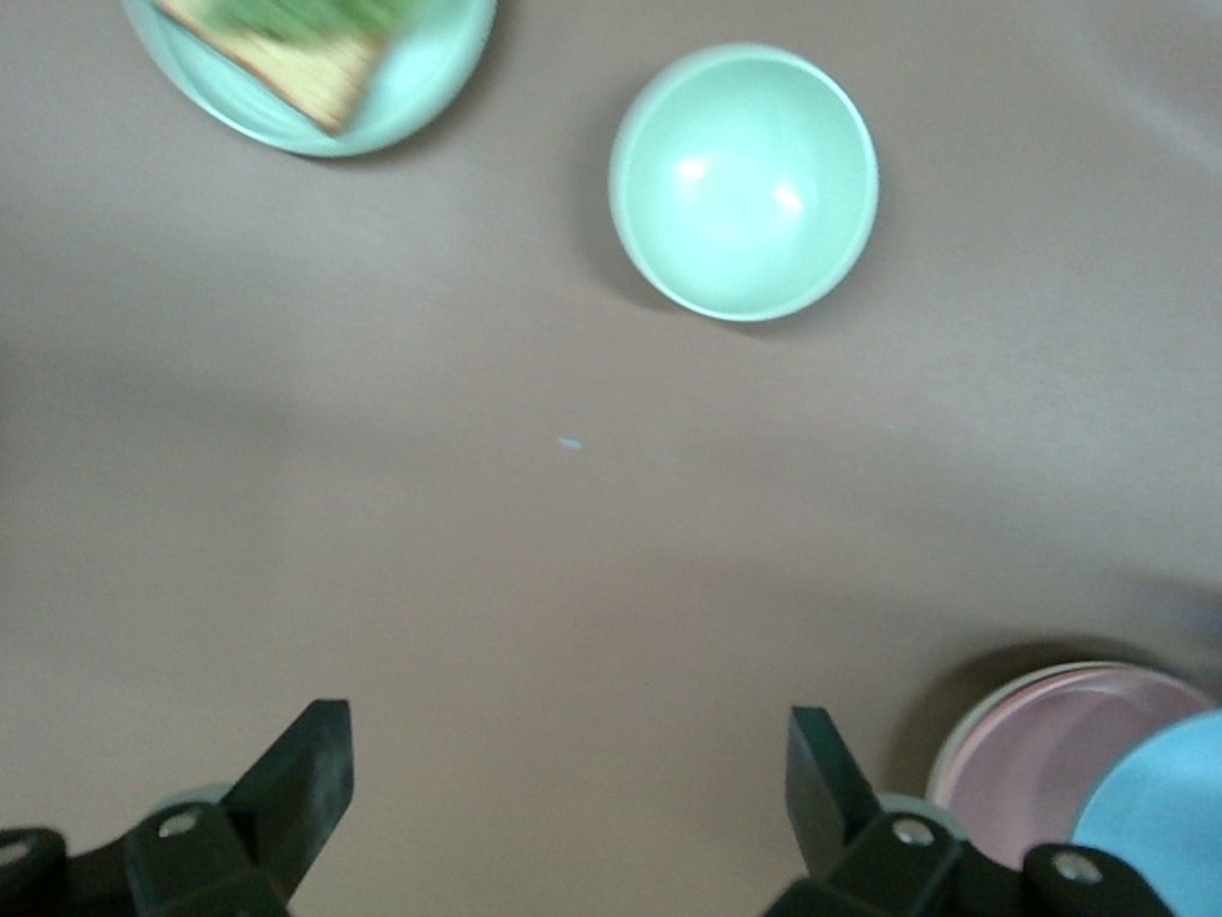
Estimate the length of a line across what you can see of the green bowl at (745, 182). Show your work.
Actual size ≈ 13.7 cm
Opposite edges: (646, 280), (839, 87)
Size in pixels = sqrt((839 - 646)^2 + (280 - 87)^2) = 273 px
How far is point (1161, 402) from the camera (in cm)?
44.8
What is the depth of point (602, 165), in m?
0.430
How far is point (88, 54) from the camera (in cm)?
42.5
